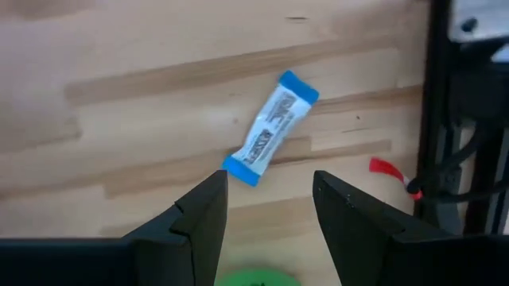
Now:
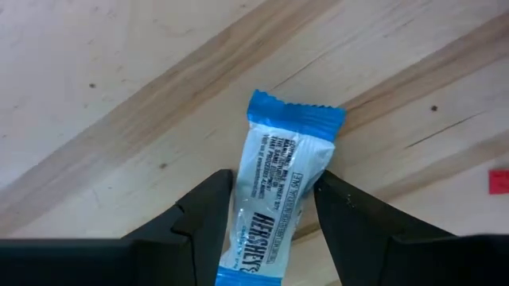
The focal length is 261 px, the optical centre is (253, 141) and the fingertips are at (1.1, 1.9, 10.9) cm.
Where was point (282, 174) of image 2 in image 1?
[285, 111]
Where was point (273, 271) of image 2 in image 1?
[258, 168]
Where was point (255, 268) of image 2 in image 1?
[251, 161]
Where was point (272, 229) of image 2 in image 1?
[269, 140]
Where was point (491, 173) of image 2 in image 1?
[371, 159]
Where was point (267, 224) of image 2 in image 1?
[268, 137]
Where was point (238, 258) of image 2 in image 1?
[247, 151]
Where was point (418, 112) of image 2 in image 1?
[351, 116]
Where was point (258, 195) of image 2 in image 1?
[269, 120]
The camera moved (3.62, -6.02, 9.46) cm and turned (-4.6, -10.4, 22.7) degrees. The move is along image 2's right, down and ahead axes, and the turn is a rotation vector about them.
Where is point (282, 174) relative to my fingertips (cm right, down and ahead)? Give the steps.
In image 1: (285, 111)
Lens distortion: small
With the camera's turn undone = (285, 111) rotated by (4.6, 10.4, -22.7) degrees = (315, 68)
Disparity in y = 68 - 174 = -106 px
Pixels from centre = 68 - 141 = -73 px
Depth = (focal length * move down - pixels from centre * move ahead) / disparity = (261 * (-6.02) - (-73) * 9.46) / (-106) = (-1571.22 - (-690.58)) / (-106) = -880.64 / (-106) = 8.3 cm
Right of the camera = (x - centre x) * depth / focal length = (282 - 253) * 8.3 / 261 = 0.9 cm
Down from the camera = (y - centre y) * depth / focal length = (174 - 141) * 8.3 / 261 = 1.0 cm
Offset = (right, down, depth) - fingertips = (0.9, 1.0, 8.3) - (1.1, 1.9, 10.9) = (-0.2, -0.9, -2.6) cm
Is that point where the fingertips would close? maybe
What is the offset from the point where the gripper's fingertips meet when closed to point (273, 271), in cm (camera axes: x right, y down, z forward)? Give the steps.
In image 1: (258, 168)
Lens distortion: small
With the camera's turn undone = (258, 168) rotated by (4.6, 10.4, -22.7) degrees = (311, 134)
Disparity in y = 134 - 271 = -137 px
Pixels from centre = 134 - 141 = -7 px
Depth = (focal length * move down - pixels from centre * move ahead) / disparity = (261 * (-6.02) - (-7) * 9.46) / (-137) = (-1571.22 - (-66.22)) / (-137) = -1505 / (-137) = 11.0 cm
Right of the camera = (x - centre x) * depth / focal length = (273 - 253) * 11.0 / 261 = 0.8 cm
Down from the camera = (y - centre y) * depth / focal length = (271 - 141) * 11.0 / 261 = 5.5 cm
Offset = (right, down, depth) - fingertips = (0.8, 5.5, 11.0) - (1.1, 1.9, 10.9) = (-0.3, 3.6, 0.1) cm
Is that point where the fingertips would close? no
